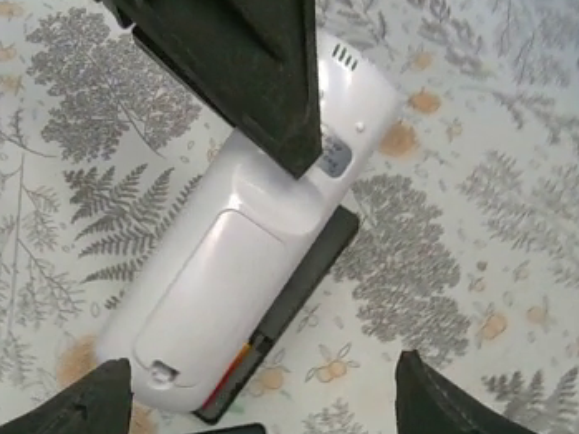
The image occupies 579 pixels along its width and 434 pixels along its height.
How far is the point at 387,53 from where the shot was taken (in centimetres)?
47.9

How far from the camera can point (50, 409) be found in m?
0.105

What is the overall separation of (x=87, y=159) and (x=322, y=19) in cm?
20.2

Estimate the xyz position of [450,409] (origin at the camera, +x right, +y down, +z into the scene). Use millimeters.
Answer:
(27, 33, 108)

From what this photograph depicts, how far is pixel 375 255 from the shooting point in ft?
1.288

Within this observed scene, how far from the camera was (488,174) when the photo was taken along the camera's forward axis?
42.5cm

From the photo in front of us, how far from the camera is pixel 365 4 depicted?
0.507 meters

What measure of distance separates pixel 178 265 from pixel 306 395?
0.157m

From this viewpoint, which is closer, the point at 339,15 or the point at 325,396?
the point at 325,396

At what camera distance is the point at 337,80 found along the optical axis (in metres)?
0.221

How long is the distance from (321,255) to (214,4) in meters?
0.202

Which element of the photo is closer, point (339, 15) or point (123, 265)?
point (123, 265)

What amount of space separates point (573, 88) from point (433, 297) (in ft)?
0.641

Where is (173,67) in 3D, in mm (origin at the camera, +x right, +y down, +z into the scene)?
(-41, -52, 234)

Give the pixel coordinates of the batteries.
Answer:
(254, 355)

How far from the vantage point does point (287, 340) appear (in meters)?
0.363

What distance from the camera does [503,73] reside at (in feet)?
1.546

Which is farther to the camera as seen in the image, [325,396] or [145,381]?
[325,396]
